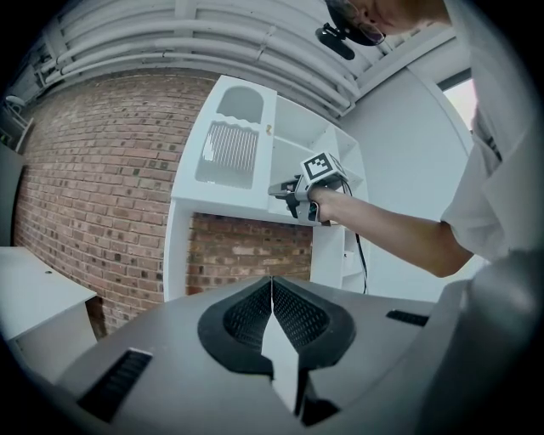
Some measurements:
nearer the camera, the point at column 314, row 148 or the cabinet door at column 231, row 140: cabinet door at column 231, row 140
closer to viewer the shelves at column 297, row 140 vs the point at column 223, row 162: point at column 223, row 162
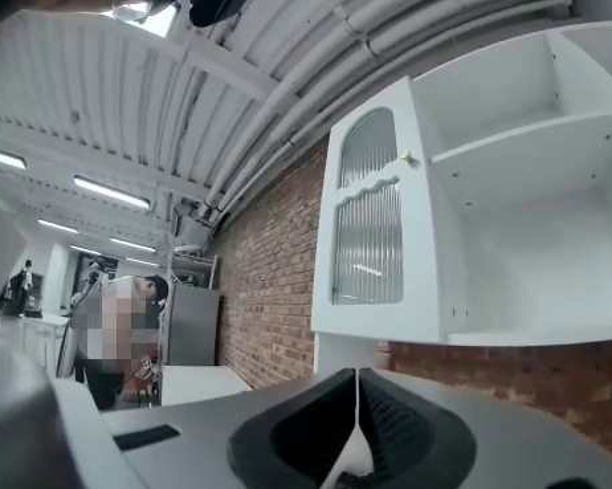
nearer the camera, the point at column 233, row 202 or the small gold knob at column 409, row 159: small gold knob at column 409, row 159
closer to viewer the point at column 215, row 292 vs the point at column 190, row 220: point at column 215, row 292
